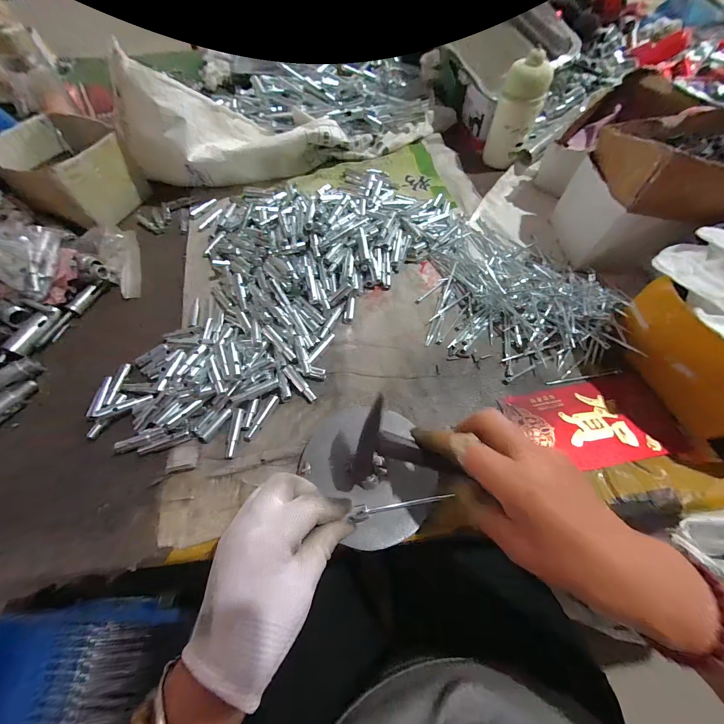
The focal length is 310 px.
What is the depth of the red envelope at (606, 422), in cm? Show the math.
Endpoints: (501, 403), (689, 448)
Real span: about 20.2 cm
Apparent span = sqrt((689 - 501)^2 + (448 - 403)^2) = 193 px
Depth = focal length * real span / apparent span = 310 * 20.2 / 193 = 32.4 cm
